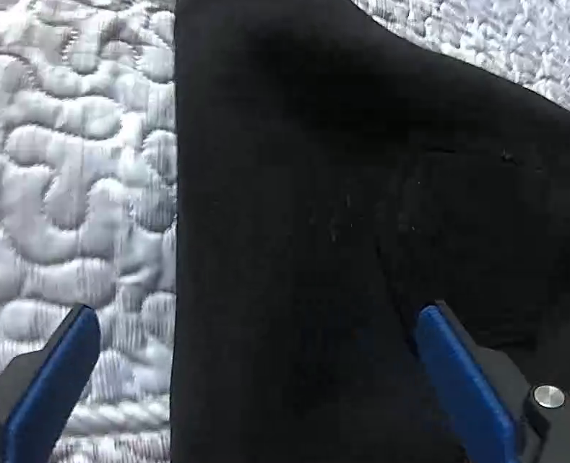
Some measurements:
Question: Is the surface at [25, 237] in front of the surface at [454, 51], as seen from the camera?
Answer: yes

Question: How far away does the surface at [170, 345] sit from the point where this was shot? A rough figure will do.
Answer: Maybe 17 cm.

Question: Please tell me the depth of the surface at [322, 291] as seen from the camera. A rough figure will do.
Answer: Close to 16 cm.

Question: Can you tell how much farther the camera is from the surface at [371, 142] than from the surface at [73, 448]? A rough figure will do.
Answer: The surface at [371, 142] is farther by 4 cm.

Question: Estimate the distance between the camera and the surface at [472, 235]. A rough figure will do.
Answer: It's roughly 20 cm from the lens.

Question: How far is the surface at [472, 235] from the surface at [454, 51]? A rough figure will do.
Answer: 16 cm or so.

